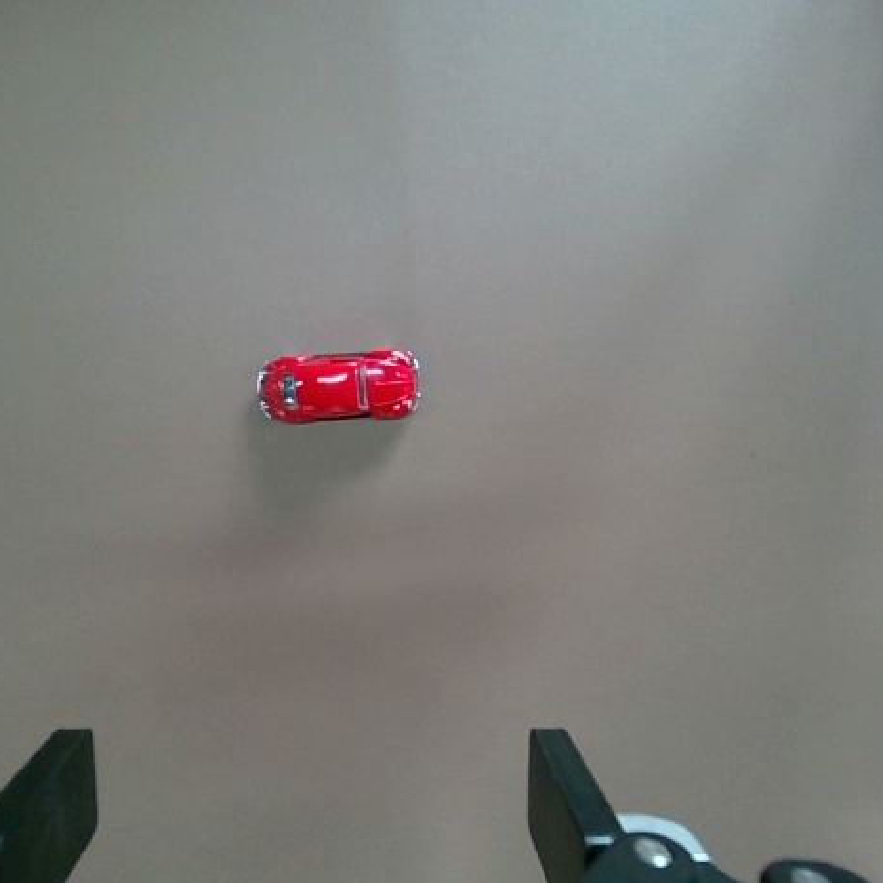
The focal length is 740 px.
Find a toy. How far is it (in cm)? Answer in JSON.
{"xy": [330, 386], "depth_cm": 49.4}
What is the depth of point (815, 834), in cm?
59.1
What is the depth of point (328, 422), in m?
0.537
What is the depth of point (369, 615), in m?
0.559
